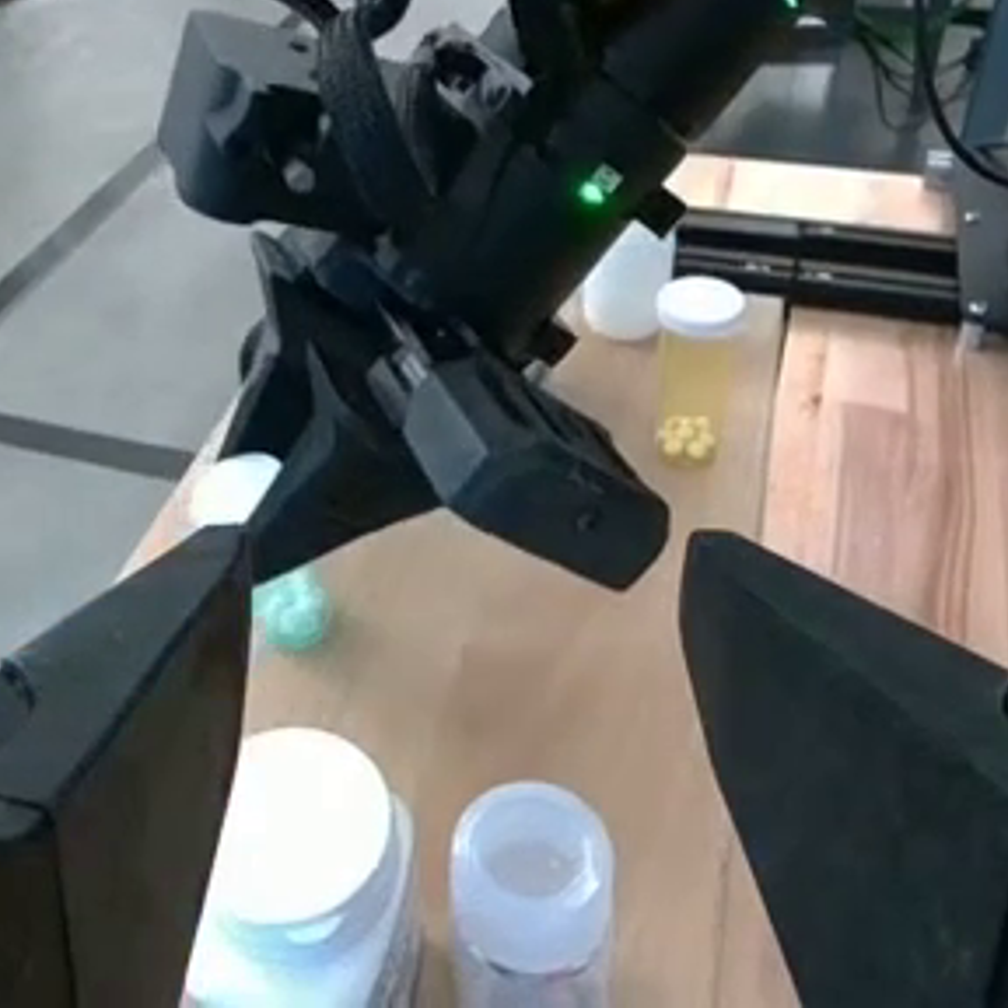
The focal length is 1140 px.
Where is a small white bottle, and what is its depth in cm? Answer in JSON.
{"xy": [530, 855], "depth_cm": 22.7}
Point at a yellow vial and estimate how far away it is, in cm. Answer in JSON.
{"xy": [701, 306], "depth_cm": 36.6}
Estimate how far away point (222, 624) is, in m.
0.09
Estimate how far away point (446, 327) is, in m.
0.28
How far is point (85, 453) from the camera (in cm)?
191.3
